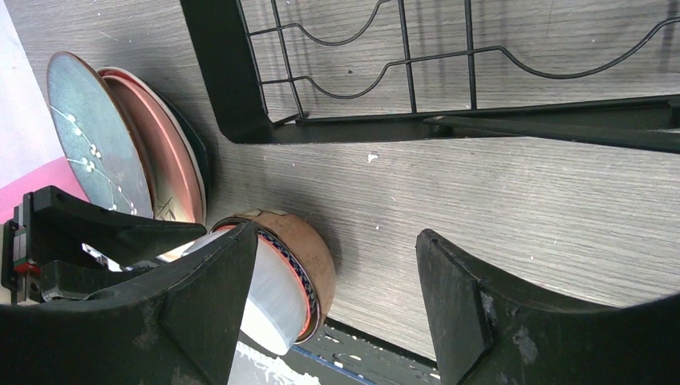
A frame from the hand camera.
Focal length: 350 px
* **Euclidean distance the spot at pixel (298, 62) to the spot at pixel (477, 155) (cm):** 15.2
* **further back: the spot at pixel (477, 155) or the spot at pixel (214, 269):** spot at pixel (477, 155)
* **which farther the spot at pixel (443, 30) or the spot at pixel (298, 62):** spot at pixel (298, 62)
* **the spot at pixel (325, 88) distance to camera (cm):** 26.7
